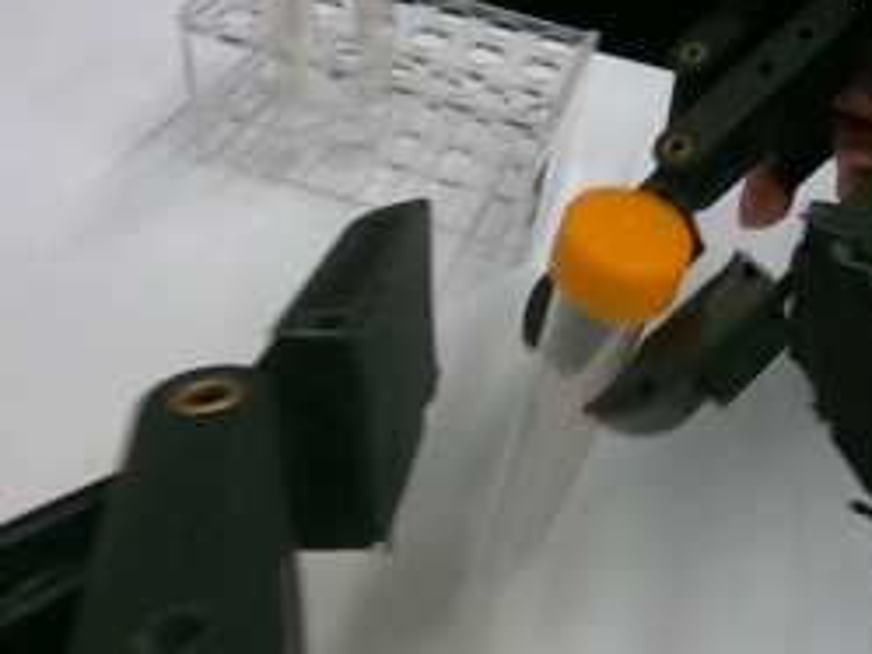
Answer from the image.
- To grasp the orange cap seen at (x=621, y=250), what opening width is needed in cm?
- Something like 2.0 cm.
